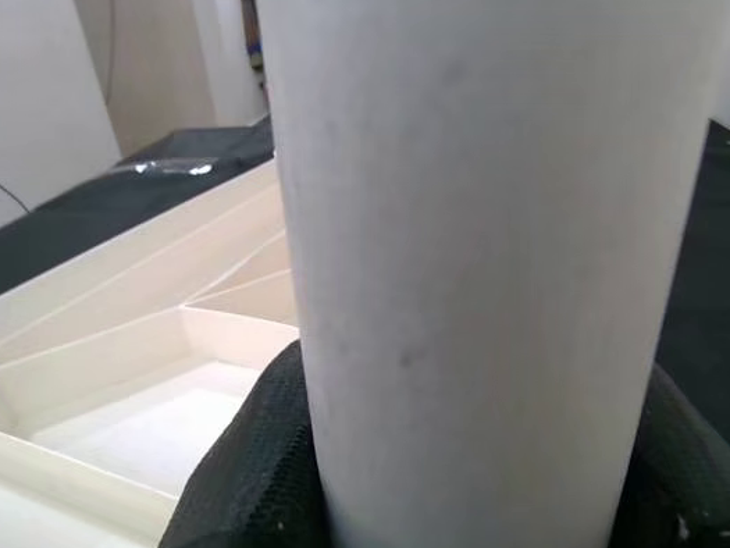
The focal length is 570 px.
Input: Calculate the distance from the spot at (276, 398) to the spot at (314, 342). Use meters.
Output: Looks like 0.015 meters.
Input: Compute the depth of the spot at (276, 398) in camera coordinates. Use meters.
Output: Its depth is about 0.068 meters.
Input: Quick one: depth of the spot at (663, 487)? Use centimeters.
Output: I'd say 5.6 centimeters.
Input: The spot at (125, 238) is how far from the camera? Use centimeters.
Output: It's about 36.0 centimeters away.
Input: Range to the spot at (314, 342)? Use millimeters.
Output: Roughly 57 millimeters.
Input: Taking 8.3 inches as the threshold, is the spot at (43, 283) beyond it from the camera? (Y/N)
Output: Y
